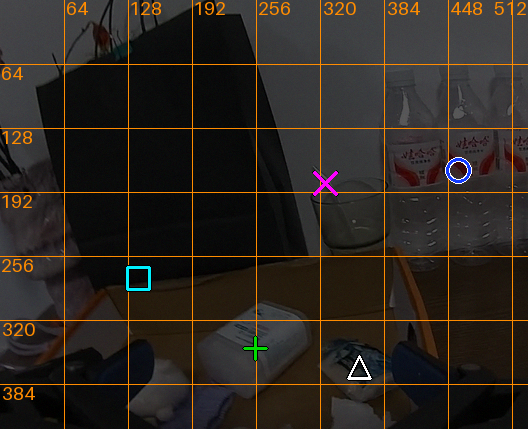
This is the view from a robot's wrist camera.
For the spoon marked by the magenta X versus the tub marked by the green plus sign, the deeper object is the spoon.
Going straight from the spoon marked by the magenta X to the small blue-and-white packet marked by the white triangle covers 23.1 cm.
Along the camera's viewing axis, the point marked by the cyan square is 39.8 cm out.
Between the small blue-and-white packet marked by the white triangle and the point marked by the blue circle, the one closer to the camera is the small blue-and-white packet marked by the white triangle.
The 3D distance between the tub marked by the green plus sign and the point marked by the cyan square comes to 18.8 cm.
